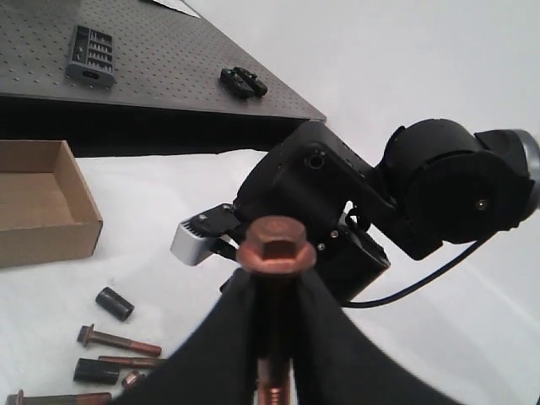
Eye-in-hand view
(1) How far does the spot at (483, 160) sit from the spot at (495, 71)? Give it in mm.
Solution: roughly 621 mm
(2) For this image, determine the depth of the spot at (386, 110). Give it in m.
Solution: It's roughly 0.923 m from the lens.
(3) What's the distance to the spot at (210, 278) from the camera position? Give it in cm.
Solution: 50.5 cm or so.
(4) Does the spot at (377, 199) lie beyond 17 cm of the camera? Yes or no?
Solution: Yes.
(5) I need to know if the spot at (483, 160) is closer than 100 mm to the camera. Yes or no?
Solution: No.
